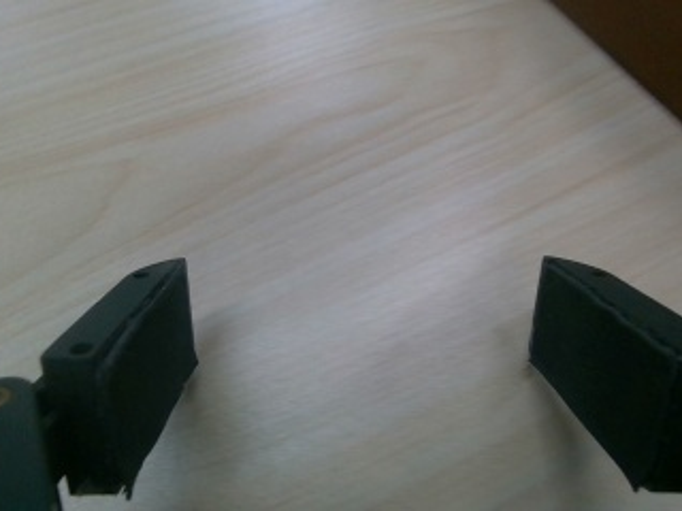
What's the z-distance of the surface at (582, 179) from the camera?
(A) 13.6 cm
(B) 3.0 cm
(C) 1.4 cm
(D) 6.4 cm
(A) 13.6 cm

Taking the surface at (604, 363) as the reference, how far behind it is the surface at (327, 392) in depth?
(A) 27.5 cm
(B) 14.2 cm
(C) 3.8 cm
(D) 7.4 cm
(C) 3.8 cm

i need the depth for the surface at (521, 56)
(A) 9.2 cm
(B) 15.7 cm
(B) 15.7 cm

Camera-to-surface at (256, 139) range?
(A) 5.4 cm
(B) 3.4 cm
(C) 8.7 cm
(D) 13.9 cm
(D) 13.9 cm

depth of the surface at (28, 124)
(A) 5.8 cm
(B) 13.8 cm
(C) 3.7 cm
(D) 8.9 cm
(B) 13.8 cm

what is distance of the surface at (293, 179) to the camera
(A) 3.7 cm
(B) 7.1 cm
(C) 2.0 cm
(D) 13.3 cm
(D) 13.3 cm

